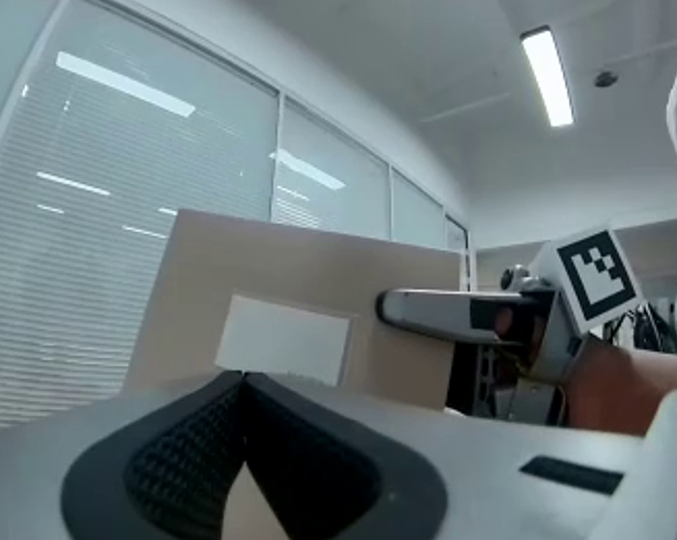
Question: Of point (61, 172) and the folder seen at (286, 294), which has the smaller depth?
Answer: Should be the folder seen at (286, 294).

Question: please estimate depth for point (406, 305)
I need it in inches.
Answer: Around 9 inches.

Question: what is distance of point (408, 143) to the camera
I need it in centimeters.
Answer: Roughly 278 centimeters.

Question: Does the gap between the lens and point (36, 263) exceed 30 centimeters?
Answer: Yes

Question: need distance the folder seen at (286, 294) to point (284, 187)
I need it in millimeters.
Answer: ~1344 millimeters

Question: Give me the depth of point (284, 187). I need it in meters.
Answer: About 1.48 meters from the camera.

